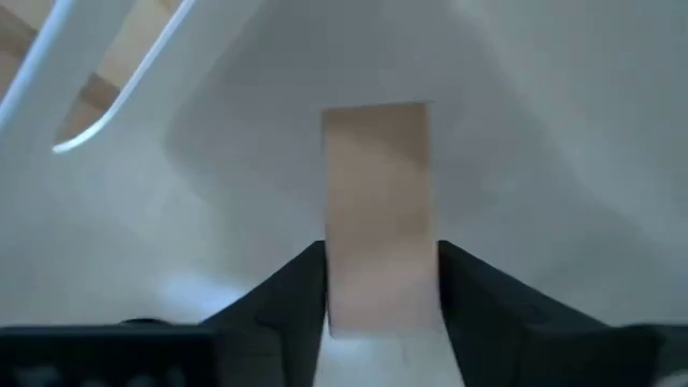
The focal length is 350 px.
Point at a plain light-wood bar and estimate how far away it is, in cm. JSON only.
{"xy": [375, 184], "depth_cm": 8.9}
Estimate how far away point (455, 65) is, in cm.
12.9
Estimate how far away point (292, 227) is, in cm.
16.6
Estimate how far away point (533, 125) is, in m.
0.14
